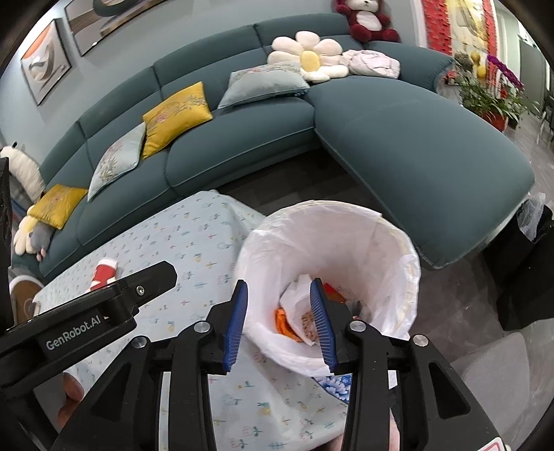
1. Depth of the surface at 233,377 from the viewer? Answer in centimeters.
That's 23.1 centimeters.
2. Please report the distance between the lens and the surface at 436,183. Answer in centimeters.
Approximately 39.8 centimeters.
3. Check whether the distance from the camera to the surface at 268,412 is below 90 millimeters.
no
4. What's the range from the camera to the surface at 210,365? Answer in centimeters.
6.5 centimeters, roughly.
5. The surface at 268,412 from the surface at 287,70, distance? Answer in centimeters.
119.4 centimeters or so.
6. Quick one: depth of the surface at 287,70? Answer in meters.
0.826 meters or so.
